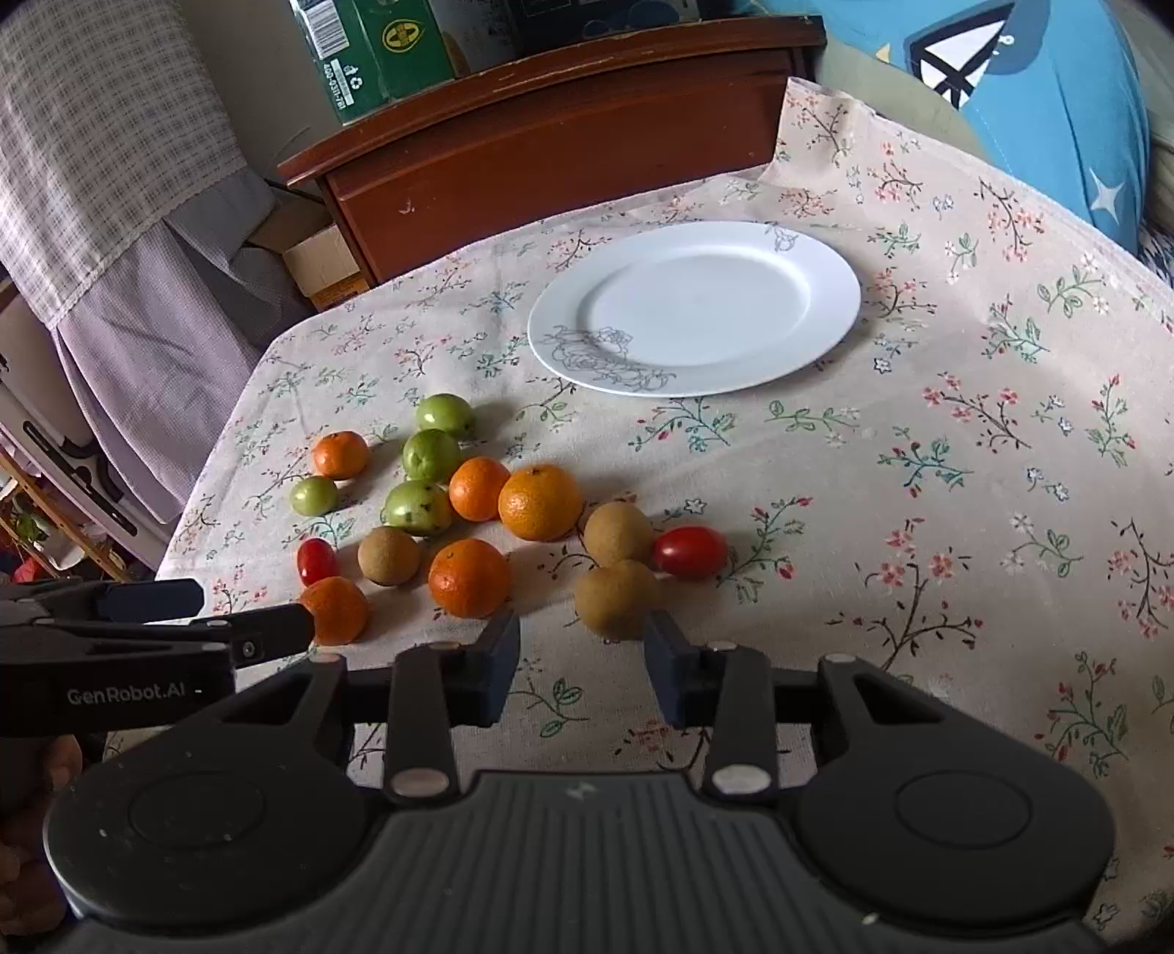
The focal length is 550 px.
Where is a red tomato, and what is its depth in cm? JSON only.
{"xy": [690, 552], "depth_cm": 19.4}
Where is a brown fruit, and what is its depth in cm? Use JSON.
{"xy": [617, 599], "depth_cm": 18.1}
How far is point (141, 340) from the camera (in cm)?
49.7
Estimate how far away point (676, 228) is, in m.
0.376
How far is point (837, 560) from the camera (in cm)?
18.8
